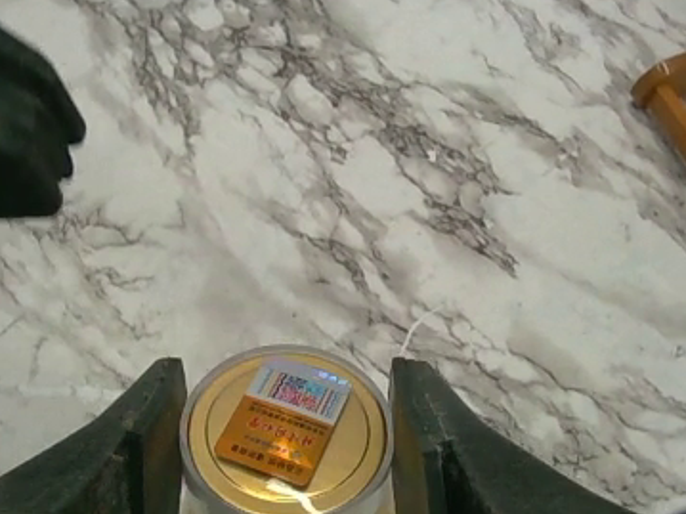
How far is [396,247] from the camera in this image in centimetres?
43.2

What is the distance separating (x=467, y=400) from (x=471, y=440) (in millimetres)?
307

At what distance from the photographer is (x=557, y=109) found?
497 millimetres

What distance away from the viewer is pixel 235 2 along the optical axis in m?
0.495

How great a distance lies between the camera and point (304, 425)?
0.445 feet

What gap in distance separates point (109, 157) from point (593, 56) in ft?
1.083

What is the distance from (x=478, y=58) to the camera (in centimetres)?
50.6

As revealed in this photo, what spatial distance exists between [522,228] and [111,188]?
0.240 meters

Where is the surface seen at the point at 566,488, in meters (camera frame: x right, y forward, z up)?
(0.025, 0.084, -0.026)

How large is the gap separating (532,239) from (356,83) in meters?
0.147

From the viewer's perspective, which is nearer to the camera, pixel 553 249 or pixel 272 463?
pixel 272 463

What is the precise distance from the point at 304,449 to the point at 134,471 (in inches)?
1.53

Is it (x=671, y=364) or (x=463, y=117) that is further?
(x=463, y=117)

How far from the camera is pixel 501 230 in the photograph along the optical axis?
1.471ft

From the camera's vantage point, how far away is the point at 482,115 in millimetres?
485

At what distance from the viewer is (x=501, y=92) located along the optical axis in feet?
1.626

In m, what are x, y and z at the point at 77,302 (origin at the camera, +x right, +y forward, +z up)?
(-0.138, 0.388, -0.024)

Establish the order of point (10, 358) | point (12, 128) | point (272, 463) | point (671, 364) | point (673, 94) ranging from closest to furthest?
point (12, 128) < point (272, 463) < point (10, 358) < point (671, 364) < point (673, 94)

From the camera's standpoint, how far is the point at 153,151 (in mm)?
435

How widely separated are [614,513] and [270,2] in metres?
0.472

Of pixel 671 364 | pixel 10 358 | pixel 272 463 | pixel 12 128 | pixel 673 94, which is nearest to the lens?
pixel 12 128

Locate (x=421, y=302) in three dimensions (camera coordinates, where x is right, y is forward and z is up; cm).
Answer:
(4.3, 41.9, -2.6)
